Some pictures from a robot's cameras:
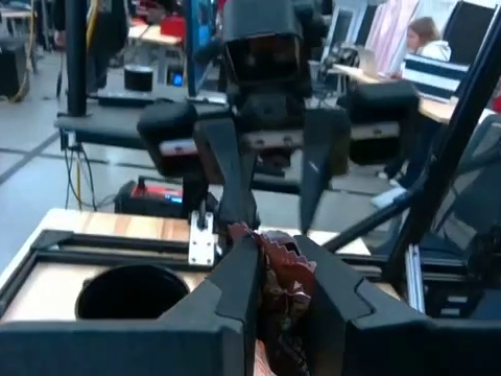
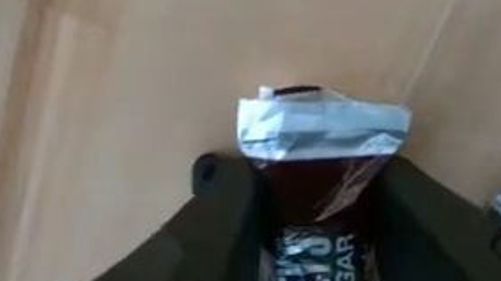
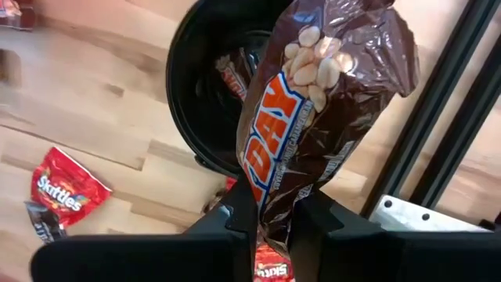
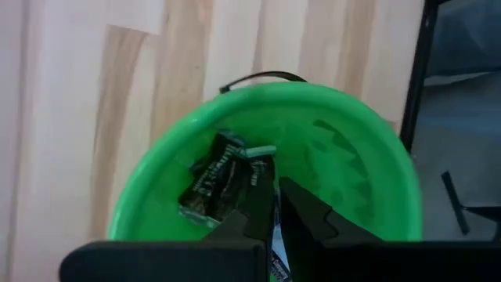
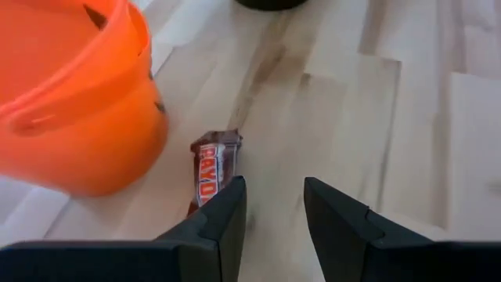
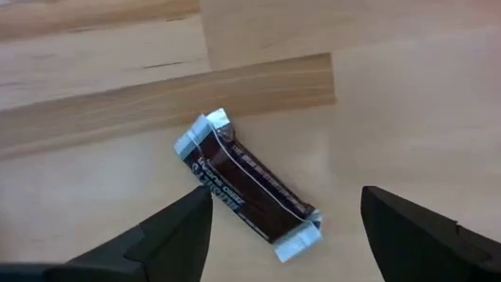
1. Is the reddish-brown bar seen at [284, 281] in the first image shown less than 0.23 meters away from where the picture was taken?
Yes.
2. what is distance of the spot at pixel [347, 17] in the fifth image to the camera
0.288 meters.
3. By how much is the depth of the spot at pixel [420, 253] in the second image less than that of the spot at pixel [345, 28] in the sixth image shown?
0.050 meters.
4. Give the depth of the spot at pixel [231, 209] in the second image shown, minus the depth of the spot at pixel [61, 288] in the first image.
-0.492 meters.
